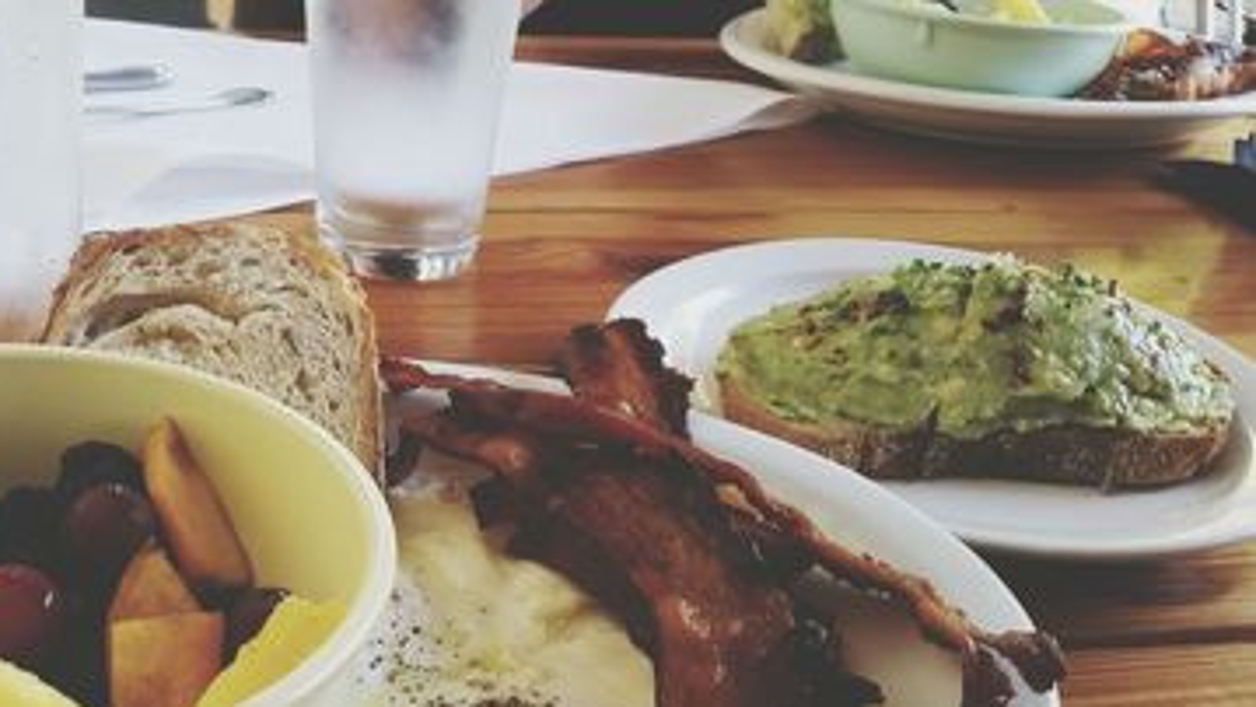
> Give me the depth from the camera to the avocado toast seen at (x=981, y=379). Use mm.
Somewhere near 617mm.
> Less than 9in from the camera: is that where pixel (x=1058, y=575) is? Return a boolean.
false
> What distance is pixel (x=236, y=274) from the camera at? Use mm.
It's 578mm away.
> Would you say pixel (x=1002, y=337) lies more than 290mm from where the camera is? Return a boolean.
true
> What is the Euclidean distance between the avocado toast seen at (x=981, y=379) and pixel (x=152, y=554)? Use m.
I get 0.262m.
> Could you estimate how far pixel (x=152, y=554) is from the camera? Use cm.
It's about 44.4cm away.
